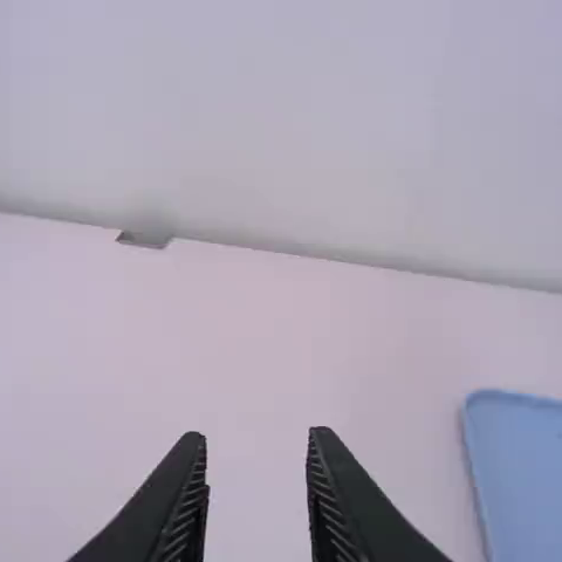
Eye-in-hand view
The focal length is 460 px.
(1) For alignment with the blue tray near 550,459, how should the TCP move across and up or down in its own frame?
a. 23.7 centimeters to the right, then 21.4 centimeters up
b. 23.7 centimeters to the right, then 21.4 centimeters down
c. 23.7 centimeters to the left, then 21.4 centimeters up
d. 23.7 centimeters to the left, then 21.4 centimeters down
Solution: b
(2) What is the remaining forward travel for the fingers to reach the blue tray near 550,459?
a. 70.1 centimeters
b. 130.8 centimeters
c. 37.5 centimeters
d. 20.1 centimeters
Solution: d
